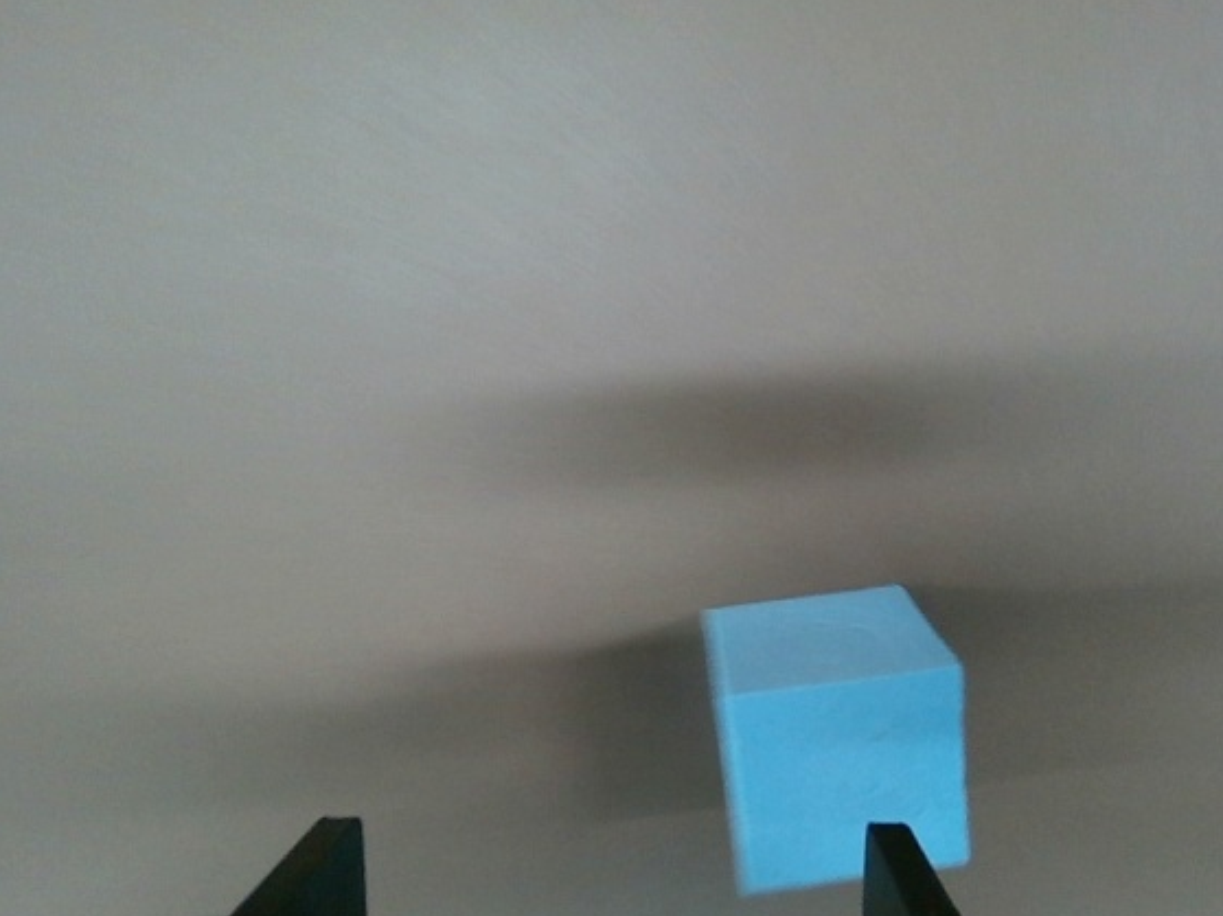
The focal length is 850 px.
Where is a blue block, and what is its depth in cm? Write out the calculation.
Location: (836, 689)
Edge pixels: (722, 752), (961, 720)
Size in the image = sqrt((961 - 722)^2 + (752 - 720)^2) = 241 px
True size: about 5.2 cm
Distance = focal length * true size / size in the image = 850 * 5.2 / 241 = 18.3 cm
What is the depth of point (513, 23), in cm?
19.6
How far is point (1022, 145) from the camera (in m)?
0.207
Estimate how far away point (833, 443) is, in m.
0.228
